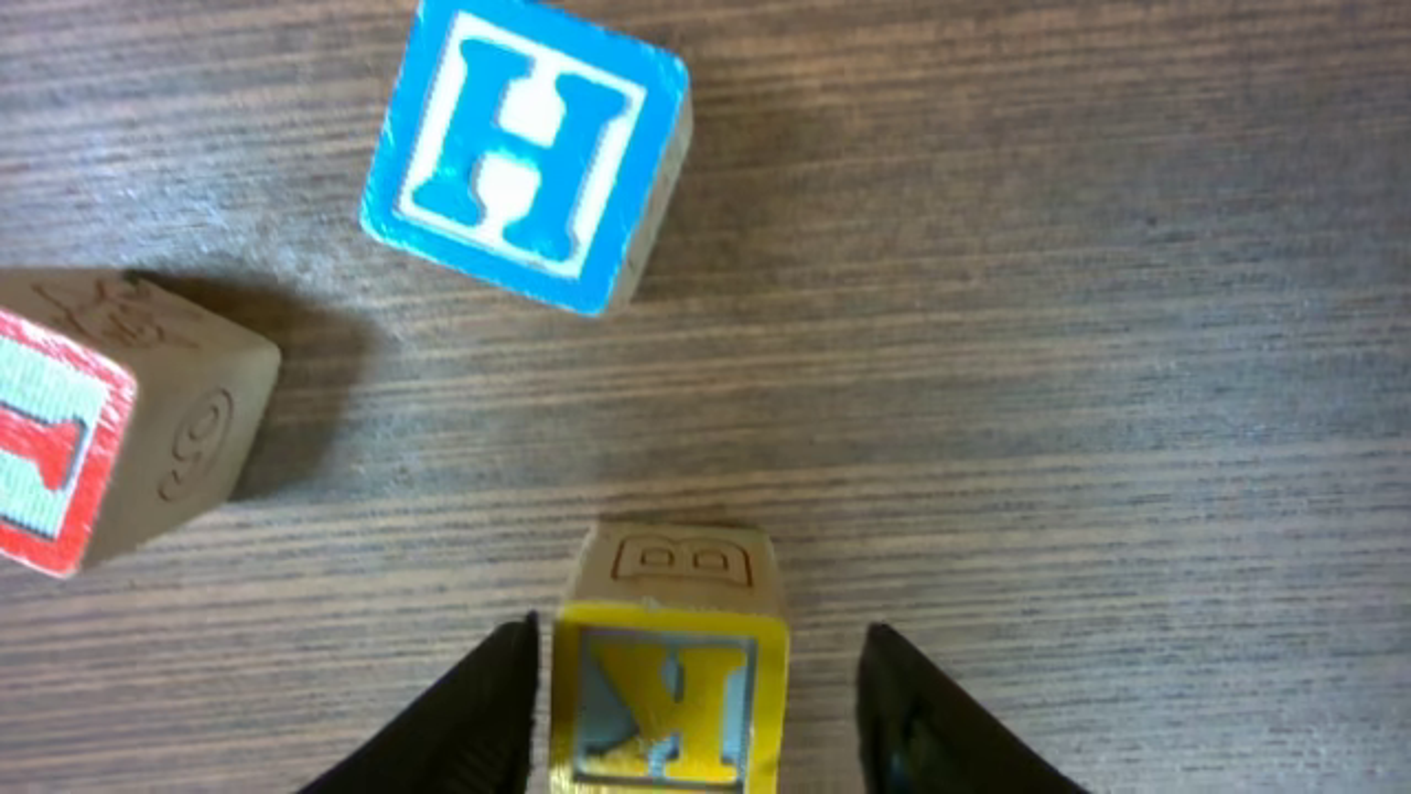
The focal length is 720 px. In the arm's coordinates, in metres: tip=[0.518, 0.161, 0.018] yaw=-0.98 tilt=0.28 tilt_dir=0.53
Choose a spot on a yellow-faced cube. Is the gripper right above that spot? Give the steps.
Yellow-faced cube: pixel (660, 660)
Going straight down, the gripper lands at: (697, 657)
Gap right in the image ≈ -0.004 m
Gap up in the image ≈ 0.003 m
Image right, in the arm's axes = (cos(yaw), sin(yaw)) = (cos(-0.98), sin(-0.98)) = (0.557, -0.830)
Image up, in the arm's axes = (-sin(yaw), cos(yaw)) = (0.830, 0.557)
Move = gap right * image right + gap up * image up = -0.004 * (0.557, -0.830) + 0.003 * (0.830, 0.557) = (0.000, 0.005) m
Goal = tip + move = (0.518, 0.161) + (0.000, 0.005) = (0.518, 0.166) m
Length of the move = sqrt(0.000^2 + 0.005^2) = 0.005 m
Lined up (within 0.02 m)? 0.005 < 0.02, so yes
